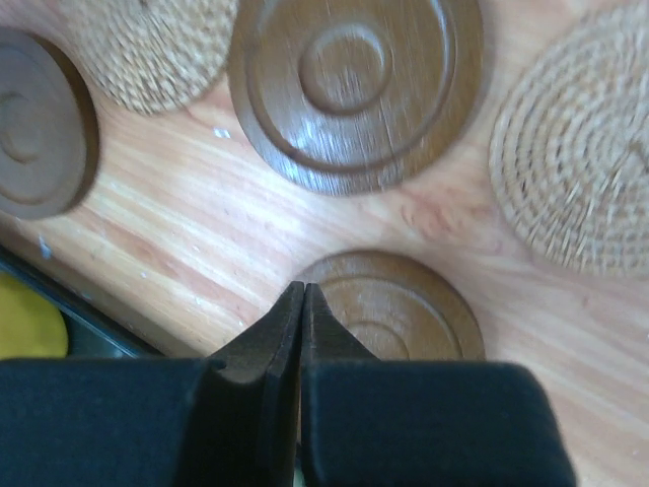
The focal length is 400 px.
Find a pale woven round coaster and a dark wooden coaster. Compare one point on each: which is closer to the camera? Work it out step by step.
Pale woven round coaster: at (569, 157), depth ≈ 15.1 cm
Dark wooden coaster: at (48, 119), depth ≈ 22.5 cm
Compare the depths: 15.1 < 22.5
Closer to the camera: pale woven round coaster
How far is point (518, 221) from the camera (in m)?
0.163
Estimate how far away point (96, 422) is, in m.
0.030
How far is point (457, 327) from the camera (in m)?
0.179
